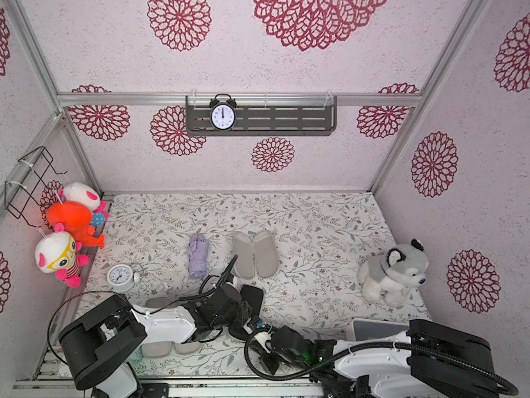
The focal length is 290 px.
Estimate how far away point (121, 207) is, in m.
1.195
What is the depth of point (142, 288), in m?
0.961
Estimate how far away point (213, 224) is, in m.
1.132
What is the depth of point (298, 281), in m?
0.980
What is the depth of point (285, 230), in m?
1.120
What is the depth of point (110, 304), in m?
0.487
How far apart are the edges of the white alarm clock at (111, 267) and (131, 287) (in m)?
0.101
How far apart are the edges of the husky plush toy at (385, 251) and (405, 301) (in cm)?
20.3
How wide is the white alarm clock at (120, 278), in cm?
8.8
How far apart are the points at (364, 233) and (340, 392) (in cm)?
58.4
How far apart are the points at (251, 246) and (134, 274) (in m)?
0.420
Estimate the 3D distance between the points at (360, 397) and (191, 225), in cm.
74.6
